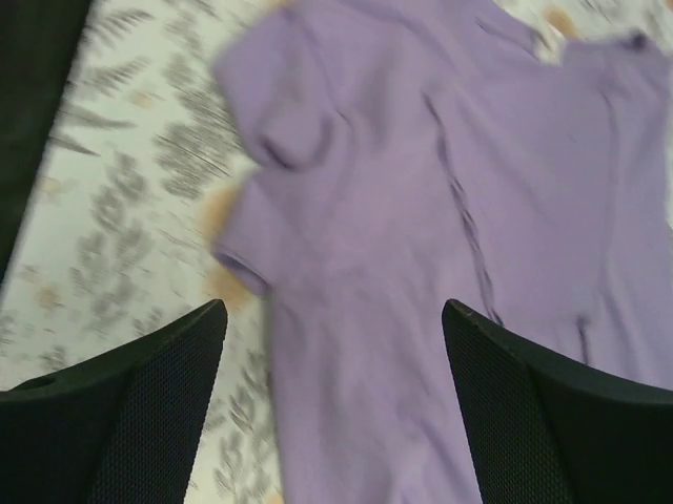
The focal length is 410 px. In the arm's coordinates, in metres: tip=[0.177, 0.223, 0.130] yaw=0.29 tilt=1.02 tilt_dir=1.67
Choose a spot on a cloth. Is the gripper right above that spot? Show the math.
Cloth: at (443, 165)
Going straight down, the gripper lands at: (279, 308)
Gap right in the image ≈ 0.119 m
Gap up in the image ≈ 0.105 m
Image right, in the arm's axes = (cos(yaw), sin(yaw)) = (cos(0.29), sin(0.29)) = (0.958, 0.286)
Image up, in the arm's axes = (-sin(yaw), cos(yaw)) = (-0.286, 0.958)
Move = gap right · image right + gap up · image up = 0.119 · (0.958, 0.286) + 0.105 · (-0.286, 0.958) = (0.084, 0.135) m
Target = tip + move = (0.177, 0.223) + (0.084, 0.135) = (0.261, 0.358) m
Distance to move = √(0.084² + 0.135²) = 0.159 m
Lined up (within 0.02 m)? 0.159 ≥ 0.02, so no
